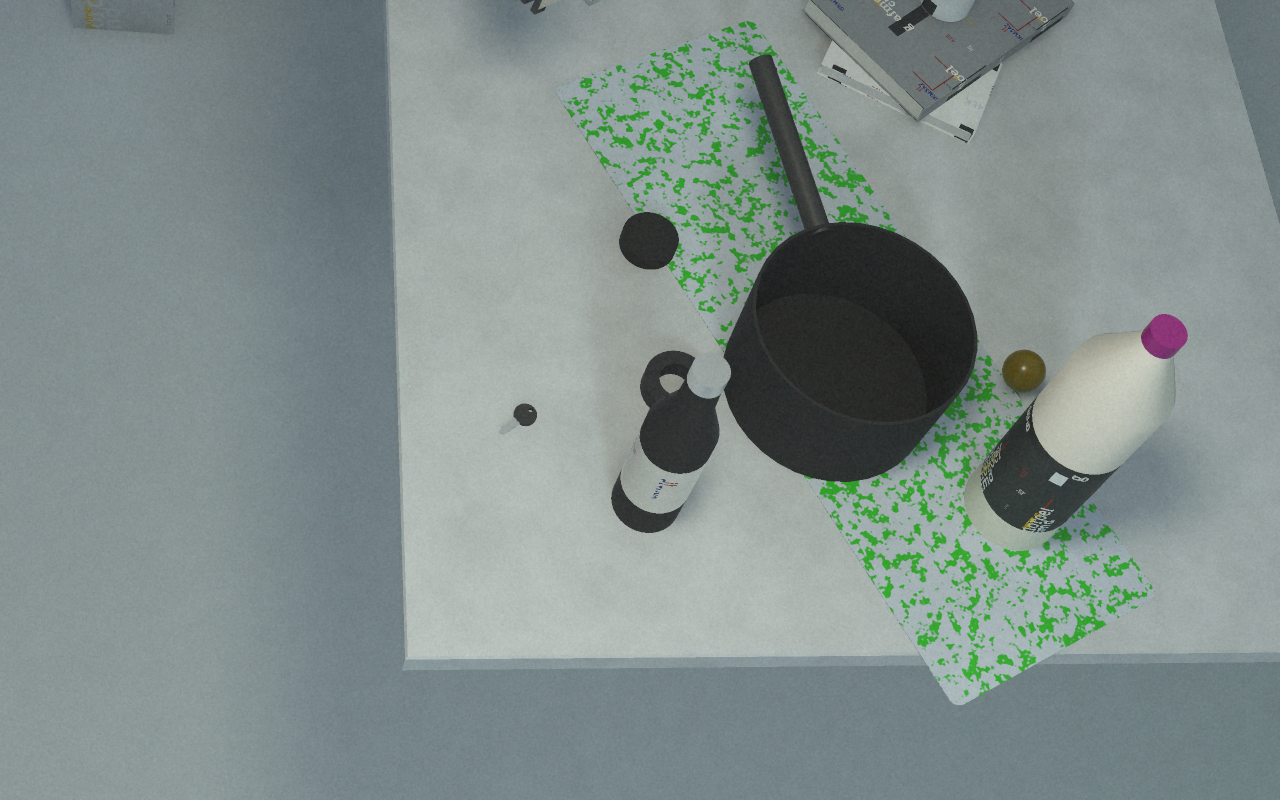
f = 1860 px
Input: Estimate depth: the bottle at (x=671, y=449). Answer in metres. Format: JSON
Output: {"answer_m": 1.45}
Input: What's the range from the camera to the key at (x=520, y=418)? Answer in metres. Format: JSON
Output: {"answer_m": 1.59}
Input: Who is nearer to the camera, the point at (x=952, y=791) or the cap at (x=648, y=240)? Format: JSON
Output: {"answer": "cap at (x=648, y=240)"}
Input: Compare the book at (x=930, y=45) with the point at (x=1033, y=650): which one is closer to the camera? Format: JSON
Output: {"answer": "point at (x=1033, y=650)"}
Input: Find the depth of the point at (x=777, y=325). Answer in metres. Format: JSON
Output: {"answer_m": 1.69}
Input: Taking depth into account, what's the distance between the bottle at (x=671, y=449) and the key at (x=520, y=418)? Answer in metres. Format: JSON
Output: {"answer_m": 0.20}
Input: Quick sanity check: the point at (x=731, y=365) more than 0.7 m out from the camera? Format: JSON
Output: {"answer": true}
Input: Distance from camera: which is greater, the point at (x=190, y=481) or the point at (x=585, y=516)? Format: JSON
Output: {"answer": "point at (x=190, y=481)"}
